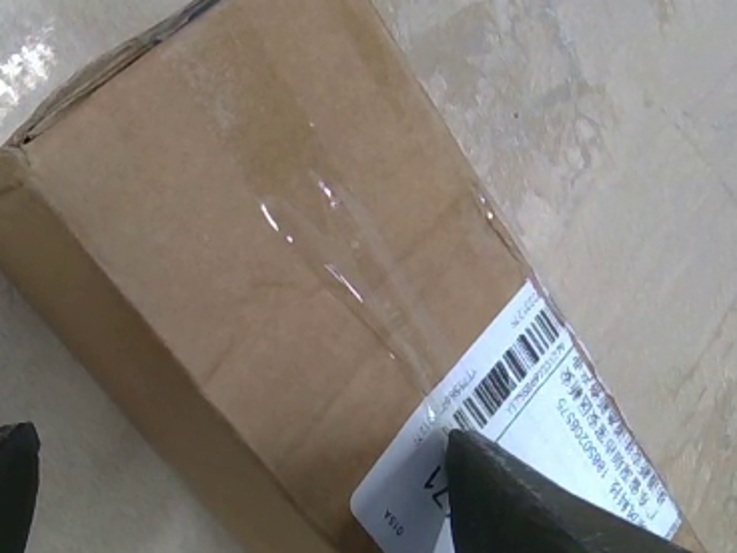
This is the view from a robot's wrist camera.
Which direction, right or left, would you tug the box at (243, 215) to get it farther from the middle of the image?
left
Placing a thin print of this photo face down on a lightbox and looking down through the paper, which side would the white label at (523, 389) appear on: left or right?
left
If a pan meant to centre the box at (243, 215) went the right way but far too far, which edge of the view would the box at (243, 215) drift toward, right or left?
right
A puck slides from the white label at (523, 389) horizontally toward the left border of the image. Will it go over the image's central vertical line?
yes
